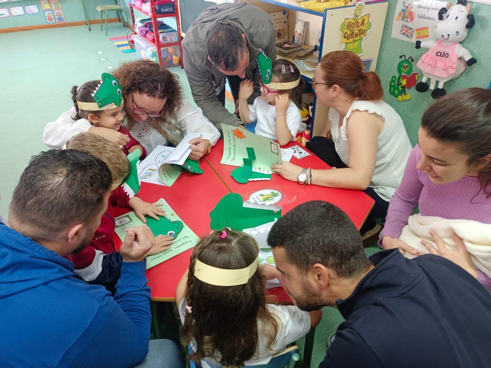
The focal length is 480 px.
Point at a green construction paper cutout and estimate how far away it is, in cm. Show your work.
Location: (239, 214)
Endpoints: (209, 213), (281, 216)
Span in the image = sqrt((281 - 209)^2 + (216 - 213)^2) = 72 px
Actual span ≈ 21.5 cm
Depth = focal length * actual span / span in the image = 480 * 21.5 / 72 = 143.3 cm
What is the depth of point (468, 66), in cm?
191.5
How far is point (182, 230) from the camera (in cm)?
143.5
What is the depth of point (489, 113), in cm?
118.0
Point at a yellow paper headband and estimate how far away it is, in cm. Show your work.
Location: (224, 274)
Endpoints: (194, 273), (252, 274)
Span in the image = sqrt((252 - 194)^2 + (274 - 273)^2) = 58 px
Actual span ≈ 13.6 cm
Depth = focal length * actual span / span in the image = 480 * 13.6 / 58 = 112.6 cm
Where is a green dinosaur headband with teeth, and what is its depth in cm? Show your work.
Location: (104, 95)
Endpoints: (85, 110), (119, 83)
Span in the image = sqrt((119 - 85)^2 + (110 - 83)^2) = 43 px
Actual span ≈ 14.8 cm
Depth = focal length * actual span / span in the image = 480 * 14.8 / 43 = 165.2 cm
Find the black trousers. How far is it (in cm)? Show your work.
Location: (335, 161)
Endpoints: (314, 137), (383, 222)
Span in the image = sqrt((383 - 314)^2 + (222 - 137)^2) = 109 px
Actual span ≈ 47.4 cm
Depth = focal length * actual span / span in the image = 480 * 47.4 / 109 = 208.7 cm
